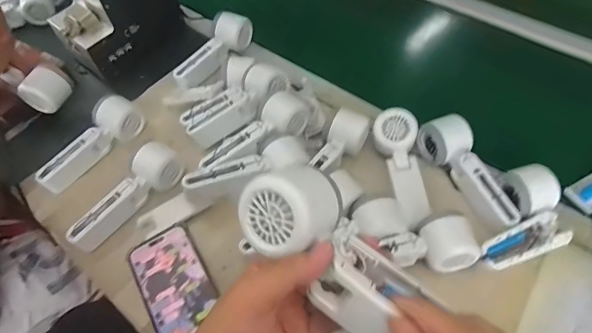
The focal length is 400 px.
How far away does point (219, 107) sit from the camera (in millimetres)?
589

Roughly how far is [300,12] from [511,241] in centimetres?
197.4

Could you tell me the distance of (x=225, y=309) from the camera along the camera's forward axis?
0.828 ft

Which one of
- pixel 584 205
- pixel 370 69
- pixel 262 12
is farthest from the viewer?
pixel 370 69

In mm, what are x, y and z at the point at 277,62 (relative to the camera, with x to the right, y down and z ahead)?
(-33, -186, 715)

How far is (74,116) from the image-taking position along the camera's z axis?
2.207ft

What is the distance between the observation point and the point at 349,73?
2404mm

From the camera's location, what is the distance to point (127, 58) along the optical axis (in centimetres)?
67.9

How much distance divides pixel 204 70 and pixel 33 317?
1.635 ft

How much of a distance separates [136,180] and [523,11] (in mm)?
1087

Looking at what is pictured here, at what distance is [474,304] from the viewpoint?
0.45 meters

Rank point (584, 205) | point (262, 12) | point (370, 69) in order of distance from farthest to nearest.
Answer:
point (370, 69) → point (262, 12) → point (584, 205)

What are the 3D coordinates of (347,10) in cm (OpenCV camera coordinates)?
(28.5, -87.0, 221.5)

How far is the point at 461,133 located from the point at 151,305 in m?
0.45

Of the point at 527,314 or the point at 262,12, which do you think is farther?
the point at 262,12

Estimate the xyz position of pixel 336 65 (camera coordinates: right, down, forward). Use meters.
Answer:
(0.244, -0.605, 2.389)

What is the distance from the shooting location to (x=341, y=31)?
2303 millimetres

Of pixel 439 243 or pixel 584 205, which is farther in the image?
pixel 584 205

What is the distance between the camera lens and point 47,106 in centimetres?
60.9

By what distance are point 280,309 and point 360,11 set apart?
220.9cm

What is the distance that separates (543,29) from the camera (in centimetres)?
104.9

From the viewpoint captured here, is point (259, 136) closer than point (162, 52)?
Yes

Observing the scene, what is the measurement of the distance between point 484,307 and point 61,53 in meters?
0.88
